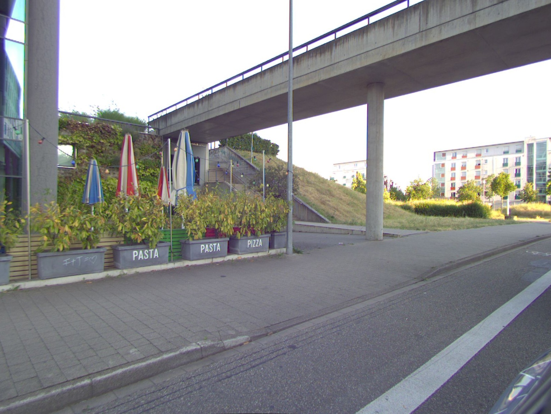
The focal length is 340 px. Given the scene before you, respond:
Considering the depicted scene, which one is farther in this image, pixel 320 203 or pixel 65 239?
pixel 320 203

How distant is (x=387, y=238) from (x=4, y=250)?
438 inches

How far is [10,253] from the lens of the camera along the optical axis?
5273mm

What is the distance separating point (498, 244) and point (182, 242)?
9.84m

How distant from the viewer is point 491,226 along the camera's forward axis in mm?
19090

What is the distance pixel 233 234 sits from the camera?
27.5 feet

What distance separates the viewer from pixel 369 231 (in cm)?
1267

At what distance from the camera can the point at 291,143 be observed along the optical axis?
8.92 metres

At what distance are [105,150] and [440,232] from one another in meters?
17.6

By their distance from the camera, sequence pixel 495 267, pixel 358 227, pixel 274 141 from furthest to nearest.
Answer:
1. pixel 274 141
2. pixel 358 227
3. pixel 495 267

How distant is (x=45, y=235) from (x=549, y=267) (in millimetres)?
10432

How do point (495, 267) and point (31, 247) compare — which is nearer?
point (31, 247)

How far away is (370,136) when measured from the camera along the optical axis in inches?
497

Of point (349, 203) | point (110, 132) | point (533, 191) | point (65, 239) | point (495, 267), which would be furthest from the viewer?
point (533, 191)

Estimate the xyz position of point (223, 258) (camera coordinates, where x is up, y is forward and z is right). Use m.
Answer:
(-1.13, 7.82, -1.21)

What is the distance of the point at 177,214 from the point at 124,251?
1.38 m

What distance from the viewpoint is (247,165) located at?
83.3 feet

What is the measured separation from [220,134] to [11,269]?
16.9m

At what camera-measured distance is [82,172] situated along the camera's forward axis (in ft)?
59.0

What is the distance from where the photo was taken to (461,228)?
17.8 meters

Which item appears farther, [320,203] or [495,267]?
[320,203]

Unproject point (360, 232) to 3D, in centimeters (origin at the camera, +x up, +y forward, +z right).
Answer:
(-106, 1500, 364)

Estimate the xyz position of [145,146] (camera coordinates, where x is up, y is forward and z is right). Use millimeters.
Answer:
(3518, 20373, -7905)
